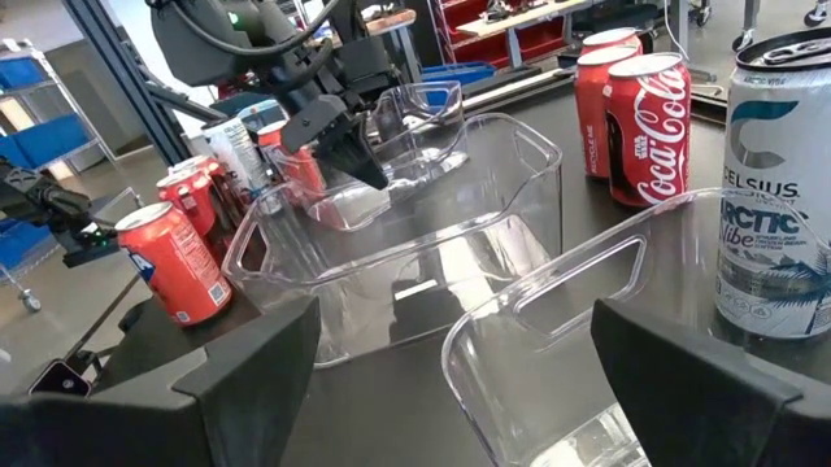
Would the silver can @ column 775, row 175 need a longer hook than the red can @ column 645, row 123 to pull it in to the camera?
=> no
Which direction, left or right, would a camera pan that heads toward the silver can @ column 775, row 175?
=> right
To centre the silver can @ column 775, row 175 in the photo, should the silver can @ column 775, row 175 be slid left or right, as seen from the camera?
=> left
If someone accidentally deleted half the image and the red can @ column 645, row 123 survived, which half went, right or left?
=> left
